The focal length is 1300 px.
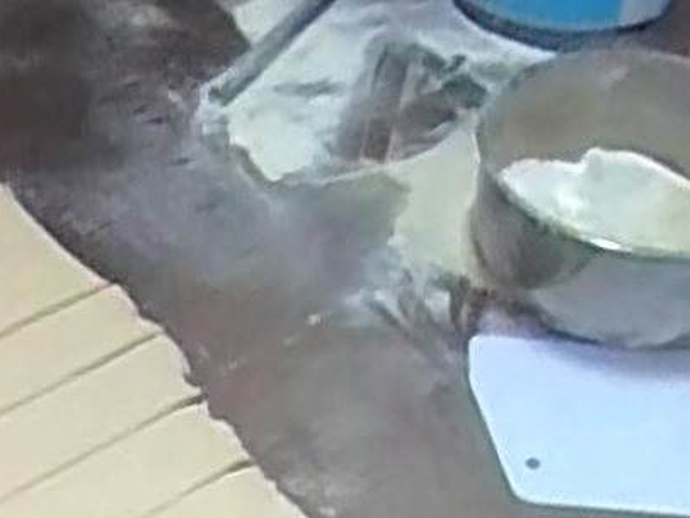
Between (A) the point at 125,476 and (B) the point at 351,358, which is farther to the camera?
(B) the point at 351,358

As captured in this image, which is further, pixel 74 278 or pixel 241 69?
pixel 241 69

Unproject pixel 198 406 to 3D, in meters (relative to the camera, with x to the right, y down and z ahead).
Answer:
(-0.071, 0.071, 0.622)

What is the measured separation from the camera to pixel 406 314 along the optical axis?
67.9 cm

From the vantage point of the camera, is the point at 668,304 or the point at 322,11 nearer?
the point at 668,304

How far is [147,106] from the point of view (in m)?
0.799

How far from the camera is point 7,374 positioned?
0.629m

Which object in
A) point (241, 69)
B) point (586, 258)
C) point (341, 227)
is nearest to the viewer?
point (586, 258)

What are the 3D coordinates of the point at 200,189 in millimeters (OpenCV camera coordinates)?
(-84, -40, 749)

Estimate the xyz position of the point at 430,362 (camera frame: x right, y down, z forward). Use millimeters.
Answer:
(43, 52, 655)

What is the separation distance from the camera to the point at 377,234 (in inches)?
28.51

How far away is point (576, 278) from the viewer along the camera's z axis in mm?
658

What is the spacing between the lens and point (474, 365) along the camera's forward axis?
0.656m

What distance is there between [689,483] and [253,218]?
0.276 metres

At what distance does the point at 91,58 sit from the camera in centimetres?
85.1

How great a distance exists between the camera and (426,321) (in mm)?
678

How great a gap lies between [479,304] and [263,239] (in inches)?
4.94

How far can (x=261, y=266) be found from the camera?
71.0 centimetres

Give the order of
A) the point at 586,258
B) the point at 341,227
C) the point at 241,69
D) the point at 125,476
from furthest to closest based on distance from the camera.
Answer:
the point at 241,69, the point at 341,227, the point at 586,258, the point at 125,476

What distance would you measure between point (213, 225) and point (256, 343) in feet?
0.325

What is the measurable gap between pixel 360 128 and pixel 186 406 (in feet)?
0.812

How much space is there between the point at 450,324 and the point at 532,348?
4.3 cm

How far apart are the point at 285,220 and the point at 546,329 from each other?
15.8cm
